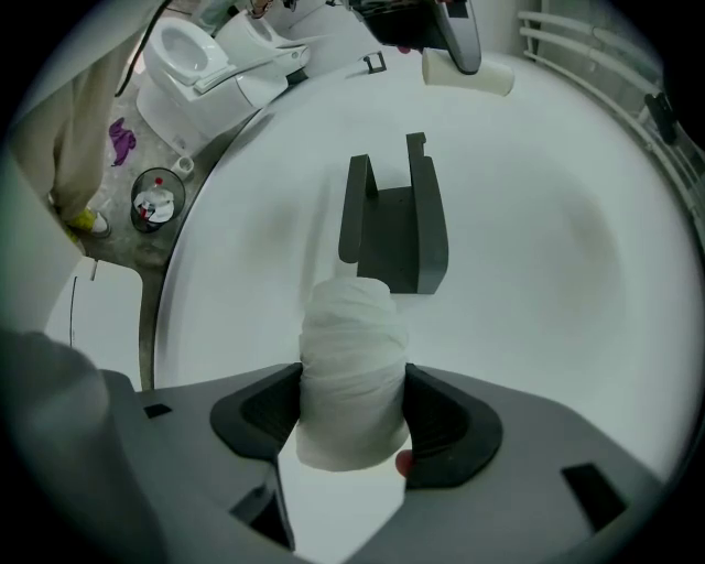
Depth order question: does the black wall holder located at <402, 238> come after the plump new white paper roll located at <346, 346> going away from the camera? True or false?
true
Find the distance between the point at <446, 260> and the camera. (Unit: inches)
Maybe 4.1 inches.
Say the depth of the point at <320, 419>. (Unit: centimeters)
I'd estimate 6.9 centimeters.
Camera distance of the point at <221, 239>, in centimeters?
Close to 37.5 centimeters.
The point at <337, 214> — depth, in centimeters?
The point at <337, 214> sits about 25.8 centimeters away.
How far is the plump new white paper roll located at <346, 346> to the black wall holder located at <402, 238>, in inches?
Looks like 6.5 inches.
